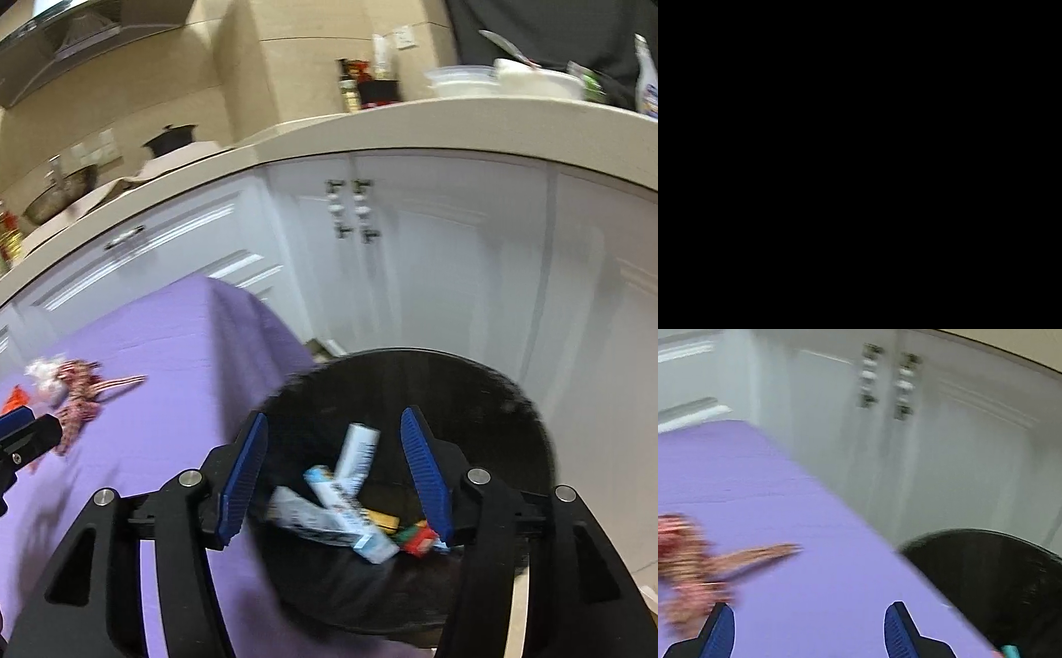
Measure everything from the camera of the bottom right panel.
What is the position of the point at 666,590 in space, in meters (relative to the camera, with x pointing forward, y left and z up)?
(0.188, 0.117, -0.058)

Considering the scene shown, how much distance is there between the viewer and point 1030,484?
1.658ft

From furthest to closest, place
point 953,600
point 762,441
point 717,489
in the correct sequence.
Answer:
point 953,600
point 762,441
point 717,489

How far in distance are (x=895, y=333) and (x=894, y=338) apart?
1.1cm

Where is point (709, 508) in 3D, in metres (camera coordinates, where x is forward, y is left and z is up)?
(0.258, 0.115, -0.011)

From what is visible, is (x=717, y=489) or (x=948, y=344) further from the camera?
(x=948, y=344)

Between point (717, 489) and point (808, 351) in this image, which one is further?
point (808, 351)

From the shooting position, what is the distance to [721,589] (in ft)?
0.59

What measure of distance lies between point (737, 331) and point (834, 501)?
64.7 cm

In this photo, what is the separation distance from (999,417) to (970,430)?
5.7 centimetres

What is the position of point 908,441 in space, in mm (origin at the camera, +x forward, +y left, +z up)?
(632, -88, 93)

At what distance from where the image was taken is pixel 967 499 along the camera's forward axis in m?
0.59

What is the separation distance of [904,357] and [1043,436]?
0.25 metres

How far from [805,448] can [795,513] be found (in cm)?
57.8

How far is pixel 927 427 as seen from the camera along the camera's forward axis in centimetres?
59.6

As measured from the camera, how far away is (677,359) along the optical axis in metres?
0.65

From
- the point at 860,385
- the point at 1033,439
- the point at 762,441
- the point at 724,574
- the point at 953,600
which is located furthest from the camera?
the point at 860,385

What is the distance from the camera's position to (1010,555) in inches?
15.98

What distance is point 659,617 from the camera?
17.1cm

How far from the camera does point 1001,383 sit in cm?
47.8

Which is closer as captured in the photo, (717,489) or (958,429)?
(717,489)

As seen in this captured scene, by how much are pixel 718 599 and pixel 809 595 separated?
56 millimetres

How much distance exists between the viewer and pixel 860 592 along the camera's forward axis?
214 millimetres
